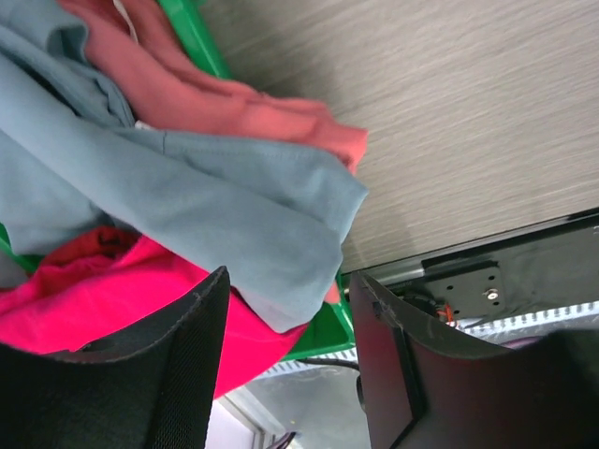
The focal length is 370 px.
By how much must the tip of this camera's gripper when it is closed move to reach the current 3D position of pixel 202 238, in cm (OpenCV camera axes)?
(-4.1, -1.3, 1.9)

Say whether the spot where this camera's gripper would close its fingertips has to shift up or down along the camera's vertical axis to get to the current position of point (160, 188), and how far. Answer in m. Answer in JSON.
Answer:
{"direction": "up", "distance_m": 0.035}

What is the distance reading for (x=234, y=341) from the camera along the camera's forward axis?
0.31 meters

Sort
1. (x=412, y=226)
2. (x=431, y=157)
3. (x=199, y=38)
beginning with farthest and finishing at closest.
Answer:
(x=412, y=226)
(x=431, y=157)
(x=199, y=38)

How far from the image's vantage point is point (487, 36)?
242mm

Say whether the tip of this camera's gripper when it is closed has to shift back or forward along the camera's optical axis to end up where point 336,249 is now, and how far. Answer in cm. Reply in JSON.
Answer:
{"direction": "forward", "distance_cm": 3.4}

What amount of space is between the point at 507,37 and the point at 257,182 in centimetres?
19.7

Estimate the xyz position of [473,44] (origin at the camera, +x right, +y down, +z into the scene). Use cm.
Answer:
(11.6, -12.3, 24.5)

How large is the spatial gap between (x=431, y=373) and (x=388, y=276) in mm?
329

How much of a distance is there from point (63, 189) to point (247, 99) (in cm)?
15.6

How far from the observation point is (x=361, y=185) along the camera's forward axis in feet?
0.65

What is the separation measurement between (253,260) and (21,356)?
0.13 meters

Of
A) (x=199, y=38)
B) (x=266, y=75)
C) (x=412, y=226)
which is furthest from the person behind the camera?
(x=412, y=226)

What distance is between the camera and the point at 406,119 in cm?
27.9

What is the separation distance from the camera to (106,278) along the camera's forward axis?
0.24m

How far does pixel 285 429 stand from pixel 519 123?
22.21 inches

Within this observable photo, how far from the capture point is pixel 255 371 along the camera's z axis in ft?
1.18

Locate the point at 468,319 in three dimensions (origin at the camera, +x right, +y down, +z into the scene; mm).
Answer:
(187, 103, 406)

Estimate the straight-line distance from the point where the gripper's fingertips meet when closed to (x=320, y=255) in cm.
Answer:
3.1

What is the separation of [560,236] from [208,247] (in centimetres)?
32.5

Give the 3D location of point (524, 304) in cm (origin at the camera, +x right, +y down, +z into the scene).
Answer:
(23.9, 8.3, 38.8)

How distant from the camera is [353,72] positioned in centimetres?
26.2

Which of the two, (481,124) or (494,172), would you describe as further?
(494,172)

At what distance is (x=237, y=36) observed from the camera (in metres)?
0.25

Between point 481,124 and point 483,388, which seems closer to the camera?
point 483,388

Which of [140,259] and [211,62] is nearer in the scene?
[211,62]

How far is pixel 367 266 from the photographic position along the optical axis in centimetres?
37.4
